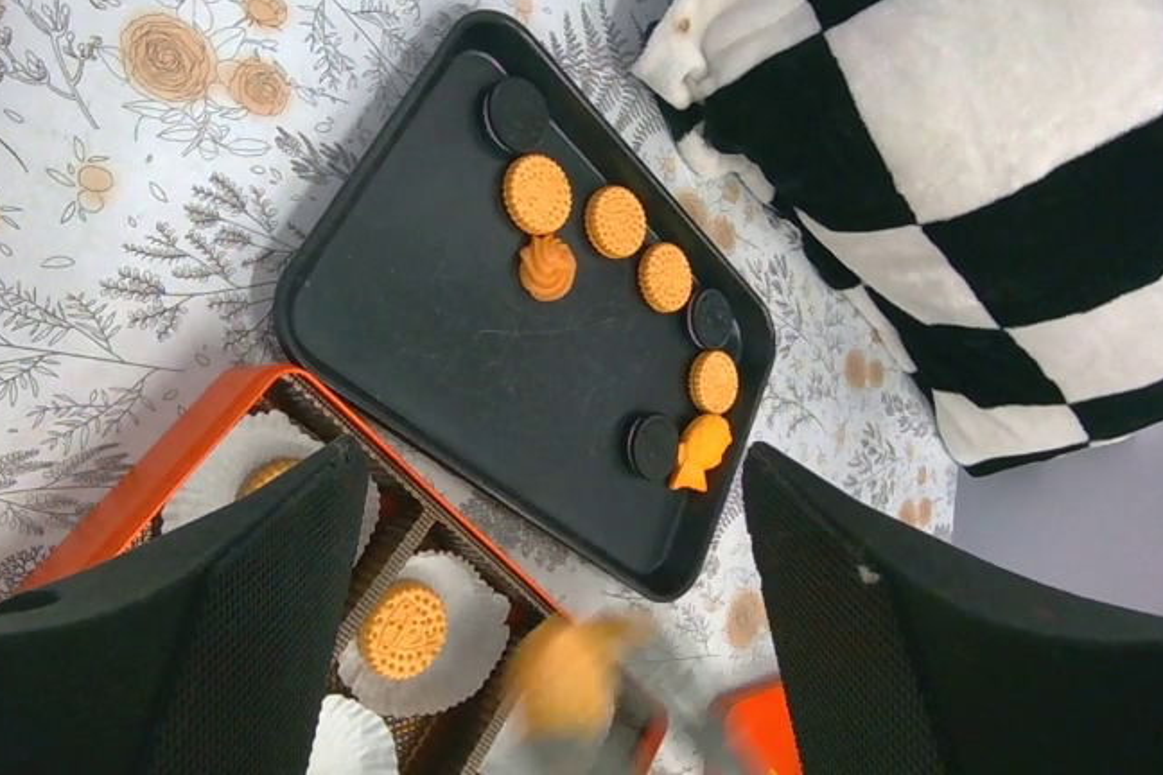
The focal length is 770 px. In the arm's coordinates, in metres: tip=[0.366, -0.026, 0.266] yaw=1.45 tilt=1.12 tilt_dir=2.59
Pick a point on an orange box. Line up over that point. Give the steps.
Orange box: pixel (444, 740)
Going straight down, the gripper lands at: (208, 433)
Offset right in the picture ≈ 0.128 m
Offset up in the picture ≈ -0.161 m
Picture right, in the arm's axes = (cos(yaw), sin(yaw)) = (cos(1.45), sin(1.45)) = (0.121, 0.993)
Picture up, in the arm's axes = (-sin(yaw), cos(yaw)) = (-0.993, 0.121)
Move = offset right * picture right + offset up * picture up = 0.128 * (0.121, 0.993) + (-0.161) * (-0.993, 0.121) = (0.175, 0.108) m
Target = tip + move = (0.366, -0.026) + (0.175, 0.108) = (0.541, 0.082) m
Length of the move = sqrt(0.175^2 + 0.108^2) = 0.206 m
Already lined up (within 0.02 m)? 0.206 >= 0.02, so no
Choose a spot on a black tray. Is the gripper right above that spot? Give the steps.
Black tray: pixel (508, 379)
Going straight down, the gripper lands at: (208, 433)
Offset right in the picture ≈ 0.181 m
Offset up in the picture ≈ 0.030 m
Picture right, in the arm's axes = (cos(yaw), sin(yaw)) = (cos(1.45), sin(1.45)) = (0.121, 0.993)
Picture up, in the arm's axes = (-sin(yaw), cos(yaw)) = (-0.993, 0.121)
Move = offset right * picture right + offset up * picture up = 0.181 * (0.121, 0.993) + 0.030 * (-0.993, 0.121) = (-0.008, 0.183) m
Target = tip + move = (0.366, -0.026) + (-0.008, 0.183) = (0.358, 0.157) m
Length of the move = sqrt((-0.008)^2 + 0.183^2) = 0.183 m
Lined up (within 0.02 m)? 0.183 >= 0.02, so no
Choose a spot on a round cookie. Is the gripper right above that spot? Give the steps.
Round cookie: pixel (612, 210)
Going straight down, the gripper lands at: (208, 433)
Offset right in the picture ≈ 0.252 m
Offset up in the picture ≈ 0.142 m
Picture right, in the arm's axes = (cos(yaw), sin(yaw)) = (cos(1.45), sin(1.45)) = (0.121, 0.993)
Picture up, in the arm's axes = (-sin(yaw), cos(yaw)) = (-0.993, 0.121)
Move = offset right * picture right + offset up * picture up = 0.252 * (0.121, 0.993) + 0.142 * (-0.993, 0.121) = (-0.111, 0.267) m
Target = tip + move = (0.366, -0.026) + (-0.111, 0.267) = (0.255, 0.241) m
Length of the move = sqrt((-0.111)^2 + 0.267^2) = 0.289 m
Lined up (within 0.02 m)? 0.289 >= 0.02, so no
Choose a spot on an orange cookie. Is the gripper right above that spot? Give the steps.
Orange cookie: pixel (539, 196)
Going straight down, the gripper lands at: (208, 433)
Offset right in the picture ≈ 0.191 m
Offset up in the picture ≈ 0.140 m
Picture right, in the arm's axes = (cos(yaw), sin(yaw)) = (cos(1.45), sin(1.45)) = (0.121, 0.993)
Picture up, in the arm's axes = (-sin(yaw), cos(yaw)) = (-0.993, 0.121)
Move = offset right * picture right + offset up * picture up = 0.191 * (0.121, 0.993) + 0.140 * (-0.993, 0.121) = (-0.116, 0.207) m
Target = tip + move = (0.366, -0.026) + (-0.116, 0.207) = (0.250, 0.181) m
Length of the move = sqrt((-0.116)^2 + 0.207^2) = 0.237 m
Lined up (within 0.02 m)? 0.237 >= 0.02, so no
